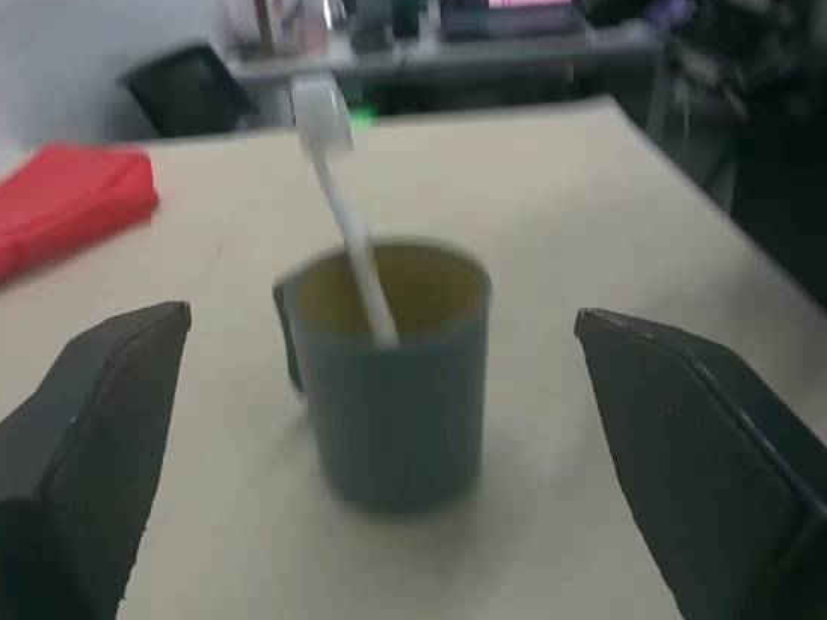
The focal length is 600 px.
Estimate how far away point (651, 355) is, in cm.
8.1
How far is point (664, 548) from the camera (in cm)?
7.6
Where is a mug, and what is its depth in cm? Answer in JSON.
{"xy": [396, 412], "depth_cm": 22.2}
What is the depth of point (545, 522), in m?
0.239
